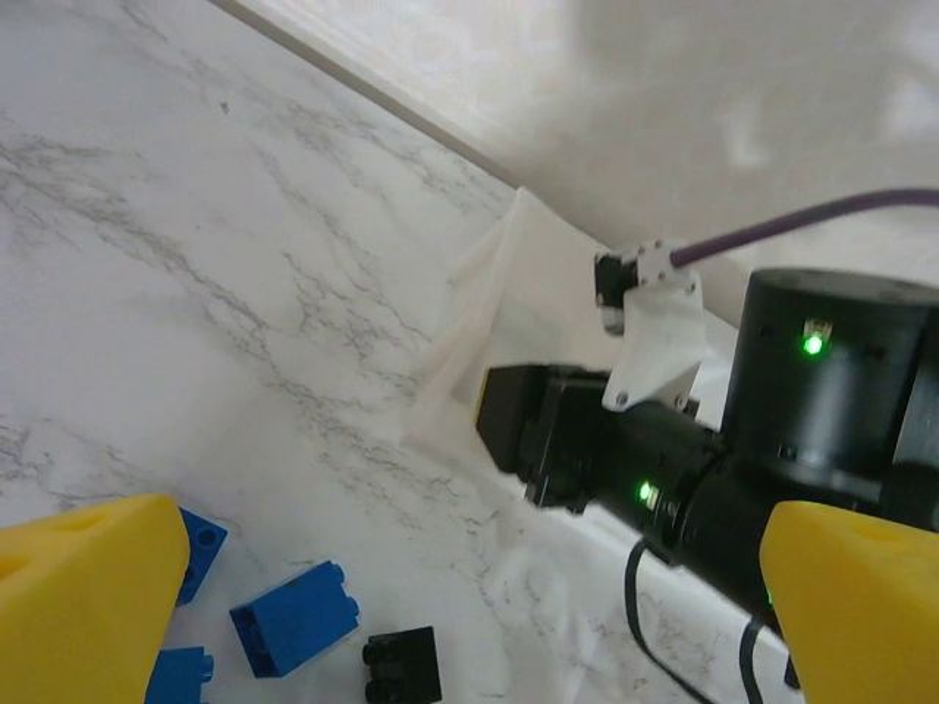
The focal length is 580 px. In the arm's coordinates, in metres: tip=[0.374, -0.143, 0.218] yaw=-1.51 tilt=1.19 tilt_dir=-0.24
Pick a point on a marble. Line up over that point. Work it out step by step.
Marble: at (229, 238)
Going straight down, the gripper lands at: (175, 636)
Error right in the picture ≈ -0.028 m (measured in the arm's xy plane; from this camera angle, the point appears right of the landing spot)
Error up in the picture ≈ 0.206 m
Picture right, in the arm's axes = (cos(yaw), sin(yaw)) = (cos(-1.51), sin(-1.51)) = (0.061, -0.998)
Picture up, in the arm's axes = (-sin(yaw), cos(yaw)) = (0.998, 0.061)
Move = error right * picture right + error up * picture up = -0.028 * (0.061, -0.998) + 0.206 * (0.998, 0.061) = (0.204, 0.041) m
Goal = tip + move = (0.374, -0.143) + (0.204, 0.041) = (0.578, -0.102) m
Distance to move = sqrt(0.204^2 + 0.041^2) = 0.208 m
Lined up before the move (within 0.02 m)? 0.208 >= 0.02, so no
